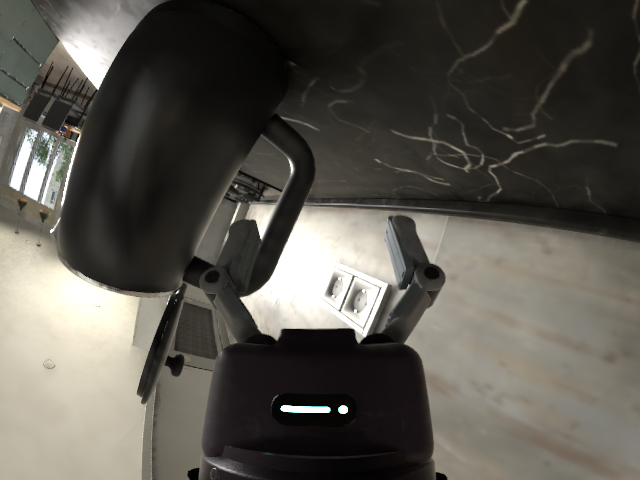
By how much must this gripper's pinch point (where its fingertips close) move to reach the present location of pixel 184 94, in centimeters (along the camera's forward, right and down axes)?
(-1.3, -7.8, -7.8)

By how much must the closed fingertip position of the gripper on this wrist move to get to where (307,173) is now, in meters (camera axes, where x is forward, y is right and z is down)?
(0.085, -0.012, -0.053)

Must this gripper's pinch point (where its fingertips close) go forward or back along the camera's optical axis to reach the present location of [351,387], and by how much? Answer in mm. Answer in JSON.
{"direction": "back", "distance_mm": 71}

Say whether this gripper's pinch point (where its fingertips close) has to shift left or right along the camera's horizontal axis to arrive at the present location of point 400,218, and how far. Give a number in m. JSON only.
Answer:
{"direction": "right", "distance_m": 0.037}

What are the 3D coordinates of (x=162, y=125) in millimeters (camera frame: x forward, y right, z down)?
(106, -87, -64)

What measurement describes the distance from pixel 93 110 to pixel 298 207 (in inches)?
7.02

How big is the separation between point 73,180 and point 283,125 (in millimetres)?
167

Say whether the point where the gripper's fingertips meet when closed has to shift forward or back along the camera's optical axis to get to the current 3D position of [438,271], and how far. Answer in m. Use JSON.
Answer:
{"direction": "back", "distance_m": 0.033}

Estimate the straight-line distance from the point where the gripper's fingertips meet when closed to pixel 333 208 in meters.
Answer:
0.455

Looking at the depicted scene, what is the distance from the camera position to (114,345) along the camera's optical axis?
5.342ft

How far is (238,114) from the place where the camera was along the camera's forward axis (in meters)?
0.139

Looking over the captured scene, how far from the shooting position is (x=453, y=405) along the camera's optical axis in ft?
0.641

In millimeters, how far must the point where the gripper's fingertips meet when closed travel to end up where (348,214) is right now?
394

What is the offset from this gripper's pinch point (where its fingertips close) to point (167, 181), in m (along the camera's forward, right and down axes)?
(0.000, -0.089, -0.030)

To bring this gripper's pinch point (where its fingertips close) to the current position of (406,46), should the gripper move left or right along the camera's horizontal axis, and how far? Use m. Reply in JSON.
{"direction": "right", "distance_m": 0.047}

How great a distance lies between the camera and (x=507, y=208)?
0.692 feet

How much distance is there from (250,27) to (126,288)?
186 millimetres

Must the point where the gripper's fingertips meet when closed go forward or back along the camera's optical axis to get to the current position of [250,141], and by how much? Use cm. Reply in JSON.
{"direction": "forward", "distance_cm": 5.0}

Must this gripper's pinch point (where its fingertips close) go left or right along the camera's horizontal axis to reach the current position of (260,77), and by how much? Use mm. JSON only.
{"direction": "left", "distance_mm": 41}

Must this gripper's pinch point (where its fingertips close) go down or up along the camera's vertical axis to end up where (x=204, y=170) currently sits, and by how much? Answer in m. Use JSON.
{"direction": "up", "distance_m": 0.040}
